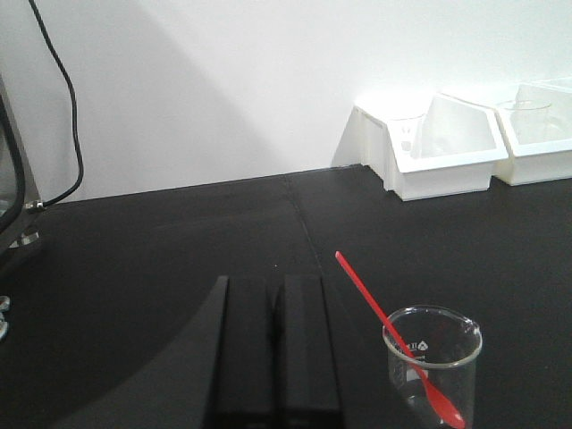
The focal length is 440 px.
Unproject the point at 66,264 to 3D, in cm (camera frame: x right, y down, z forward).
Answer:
(-27.3, 9.1, 58.0)

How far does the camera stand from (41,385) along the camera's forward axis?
372 millimetres

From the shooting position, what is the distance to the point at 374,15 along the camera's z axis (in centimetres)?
75.9

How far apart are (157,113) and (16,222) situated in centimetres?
29.0

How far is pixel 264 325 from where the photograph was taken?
0.09 meters

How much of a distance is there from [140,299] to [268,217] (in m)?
0.23

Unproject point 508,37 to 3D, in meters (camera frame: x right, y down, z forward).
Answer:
(0.418, -0.280, 0.795)

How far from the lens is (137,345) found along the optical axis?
409 mm

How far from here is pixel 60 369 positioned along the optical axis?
38.9 centimetres

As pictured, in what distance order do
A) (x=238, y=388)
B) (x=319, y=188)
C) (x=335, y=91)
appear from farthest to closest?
1. (x=335, y=91)
2. (x=319, y=188)
3. (x=238, y=388)

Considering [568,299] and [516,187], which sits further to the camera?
[516,187]

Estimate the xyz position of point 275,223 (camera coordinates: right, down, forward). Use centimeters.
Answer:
(0.0, 4.2, 62.7)

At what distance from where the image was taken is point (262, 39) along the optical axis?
754mm

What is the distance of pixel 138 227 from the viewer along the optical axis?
67.0 cm

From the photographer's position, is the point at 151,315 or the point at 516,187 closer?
the point at 151,315

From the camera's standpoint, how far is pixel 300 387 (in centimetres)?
7.3

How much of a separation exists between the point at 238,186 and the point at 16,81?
406 millimetres

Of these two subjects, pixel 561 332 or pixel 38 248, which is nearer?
pixel 561 332

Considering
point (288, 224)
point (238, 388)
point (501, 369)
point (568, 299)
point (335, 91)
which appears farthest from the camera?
point (335, 91)

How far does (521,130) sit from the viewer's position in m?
0.68

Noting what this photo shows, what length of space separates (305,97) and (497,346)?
54.1cm

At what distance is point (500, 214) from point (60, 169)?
71.7 centimetres

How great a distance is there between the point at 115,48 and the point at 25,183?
0.868 feet
